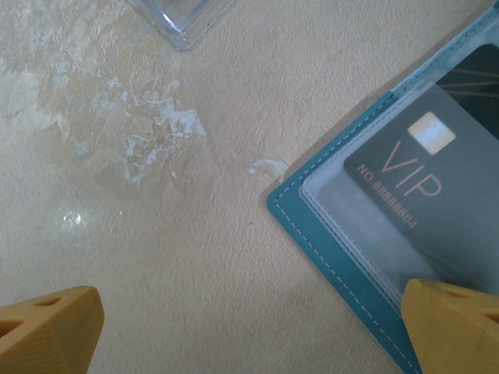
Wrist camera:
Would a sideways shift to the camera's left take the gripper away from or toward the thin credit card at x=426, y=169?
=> away from
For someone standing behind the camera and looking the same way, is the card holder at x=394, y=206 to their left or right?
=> right
